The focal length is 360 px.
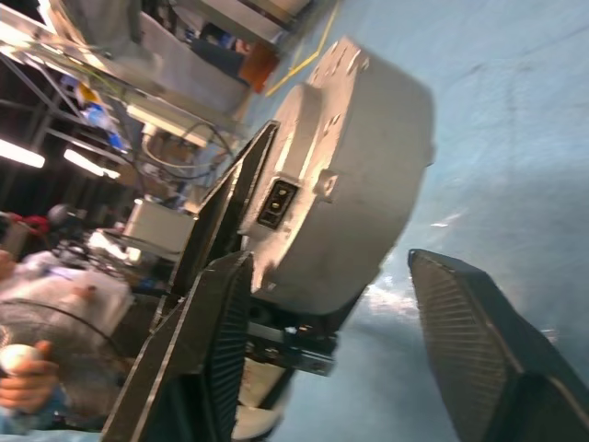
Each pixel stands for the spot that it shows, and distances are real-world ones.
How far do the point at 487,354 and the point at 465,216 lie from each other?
0.472 feet

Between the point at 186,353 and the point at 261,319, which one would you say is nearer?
the point at 186,353

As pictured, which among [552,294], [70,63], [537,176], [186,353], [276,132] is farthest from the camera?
[70,63]

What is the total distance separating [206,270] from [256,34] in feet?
2.846

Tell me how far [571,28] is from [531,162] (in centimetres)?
8.2

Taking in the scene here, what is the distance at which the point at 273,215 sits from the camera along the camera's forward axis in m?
0.096

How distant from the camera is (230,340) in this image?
0.241 ft

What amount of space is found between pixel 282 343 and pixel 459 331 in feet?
0.180

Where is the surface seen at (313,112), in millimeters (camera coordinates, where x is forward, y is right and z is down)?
(96, 6, -29)

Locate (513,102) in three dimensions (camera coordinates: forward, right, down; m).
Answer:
(0.203, 0.125, -0.067)

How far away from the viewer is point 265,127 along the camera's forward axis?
0.109 metres

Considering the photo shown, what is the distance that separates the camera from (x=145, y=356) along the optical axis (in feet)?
0.220

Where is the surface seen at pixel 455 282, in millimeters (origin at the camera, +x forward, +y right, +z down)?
(77, 35, 13)

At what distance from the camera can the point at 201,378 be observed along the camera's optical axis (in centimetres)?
6.0

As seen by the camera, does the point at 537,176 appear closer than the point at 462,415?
No

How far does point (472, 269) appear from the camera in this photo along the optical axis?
80mm

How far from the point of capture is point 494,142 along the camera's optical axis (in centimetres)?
20.1

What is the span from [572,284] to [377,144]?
0.108 meters

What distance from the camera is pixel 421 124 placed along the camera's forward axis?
0.087 meters

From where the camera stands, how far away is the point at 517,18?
0.750 feet

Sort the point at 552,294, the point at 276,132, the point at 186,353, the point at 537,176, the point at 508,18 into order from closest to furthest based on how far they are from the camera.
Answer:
the point at 186,353
the point at 276,132
the point at 552,294
the point at 537,176
the point at 508,18

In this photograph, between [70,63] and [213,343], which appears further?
[70,63]

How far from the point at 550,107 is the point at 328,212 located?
0.541 ft
